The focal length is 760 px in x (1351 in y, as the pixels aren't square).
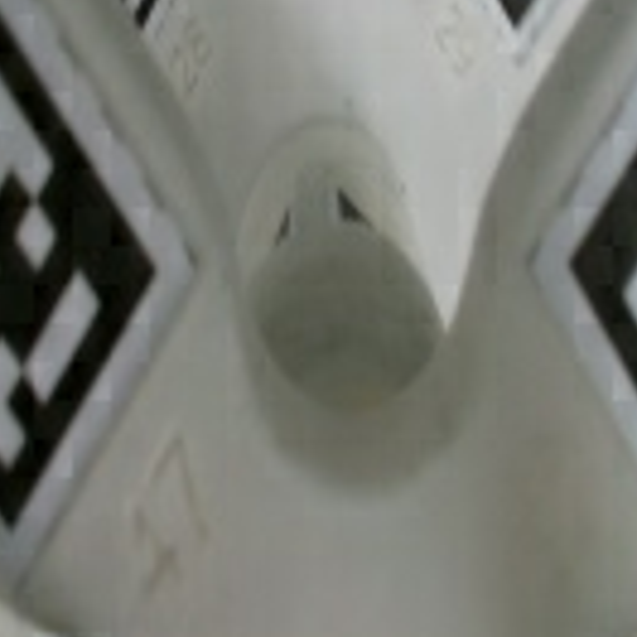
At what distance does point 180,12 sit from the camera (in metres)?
0.174

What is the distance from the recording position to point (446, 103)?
0.168 meters

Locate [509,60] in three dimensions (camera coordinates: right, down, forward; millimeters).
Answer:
(42, -32, 167)

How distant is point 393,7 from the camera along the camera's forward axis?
0.539 feet

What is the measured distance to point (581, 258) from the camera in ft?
0.199

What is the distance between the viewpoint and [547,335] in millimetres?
62

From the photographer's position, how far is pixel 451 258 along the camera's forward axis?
0.175 m

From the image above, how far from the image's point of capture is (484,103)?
169 mm

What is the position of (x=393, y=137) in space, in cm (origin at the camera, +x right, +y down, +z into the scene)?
(1.7, -2.3, 17.0)

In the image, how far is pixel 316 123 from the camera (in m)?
0.168

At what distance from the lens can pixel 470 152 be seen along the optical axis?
17.1 cm

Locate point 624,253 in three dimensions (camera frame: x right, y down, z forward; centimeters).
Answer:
(2.4, -0.3, 6.0)

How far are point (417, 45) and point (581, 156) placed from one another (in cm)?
11.0
